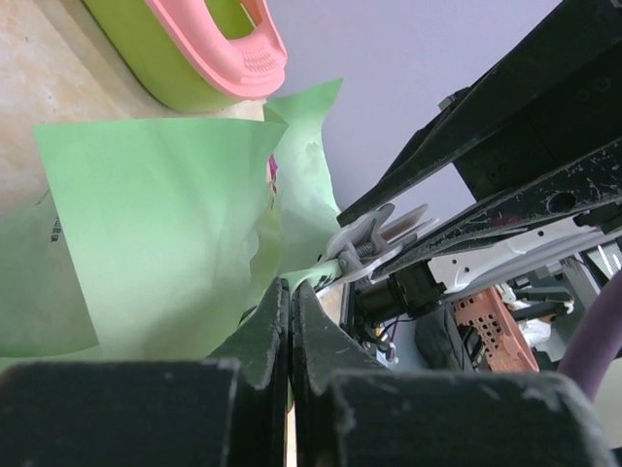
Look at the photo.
- what is distance of the spot at (45, 29) to the camera
- 13.6 in
- Find the distance between the spot at (225, 273) and the camera.
- 6.6 in
- Depth to the spot at (441, 140), please.
- 6.9 in
- Could you check which is nearer to the camera, the spot at (47, 80) or the spot at (225, 148)?
- the spot at (225, 148)
- Need depth of the spot at (558, 170) from the camera.
- 6.3 in
- How much distance separates the camera from the spot at (528, 206)?
- 6.6 in
- Please compute the straight-line distance between the spot at (225, 273) and the spot at (558, 170).
- 5.2 in
